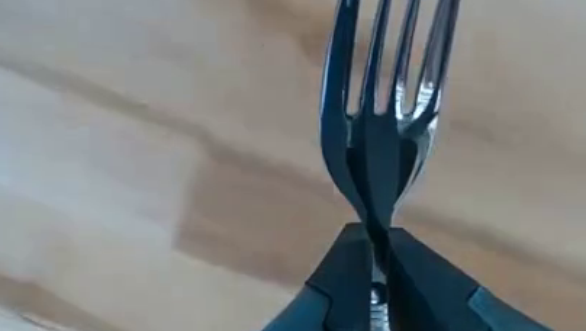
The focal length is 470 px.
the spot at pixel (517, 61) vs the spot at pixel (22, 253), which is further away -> the spot at pixel (22, 253)
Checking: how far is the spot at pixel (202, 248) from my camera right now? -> 15.8 centimetres
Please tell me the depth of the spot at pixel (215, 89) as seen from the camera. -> 14.2 centimetres
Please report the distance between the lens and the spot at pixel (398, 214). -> 14.6 centimetres
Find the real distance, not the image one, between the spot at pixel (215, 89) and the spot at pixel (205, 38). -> 1.5 centimetres
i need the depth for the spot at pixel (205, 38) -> 13.8 centimetres
